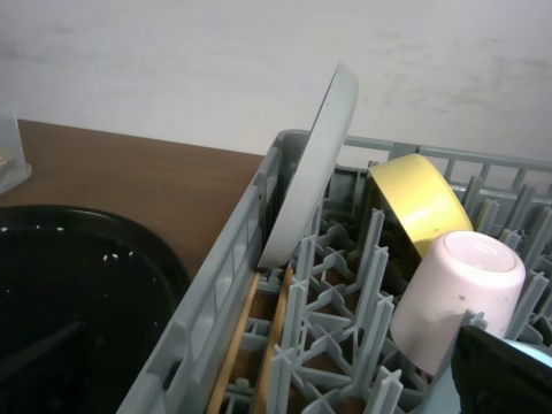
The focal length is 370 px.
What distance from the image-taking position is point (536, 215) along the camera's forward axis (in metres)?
0.439

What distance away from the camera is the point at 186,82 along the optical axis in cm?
61.2

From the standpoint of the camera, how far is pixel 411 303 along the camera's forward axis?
266 mm

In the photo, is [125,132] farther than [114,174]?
Yes

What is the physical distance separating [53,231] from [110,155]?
22.5 cm

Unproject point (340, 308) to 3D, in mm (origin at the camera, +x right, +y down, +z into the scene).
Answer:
(56, 88, 322)

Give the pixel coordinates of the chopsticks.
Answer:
[274, 332]

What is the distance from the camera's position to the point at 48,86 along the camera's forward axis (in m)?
0.670

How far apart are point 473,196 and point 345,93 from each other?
0.244m

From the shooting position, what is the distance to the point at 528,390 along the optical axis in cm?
6.8

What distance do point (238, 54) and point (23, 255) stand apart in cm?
40.1

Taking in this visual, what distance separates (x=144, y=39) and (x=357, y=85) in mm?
442

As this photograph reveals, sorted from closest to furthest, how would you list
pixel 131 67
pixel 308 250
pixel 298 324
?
pixel 298 324 → pixel 308 250 → pixel 131 67

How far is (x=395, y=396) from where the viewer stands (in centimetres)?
17.6

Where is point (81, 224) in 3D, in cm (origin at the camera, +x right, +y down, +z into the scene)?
(-21.7, 2.0, 41.2)

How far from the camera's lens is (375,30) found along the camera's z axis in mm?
520

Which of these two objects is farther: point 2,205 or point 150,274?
point 2,205

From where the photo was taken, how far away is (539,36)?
48.3 cm
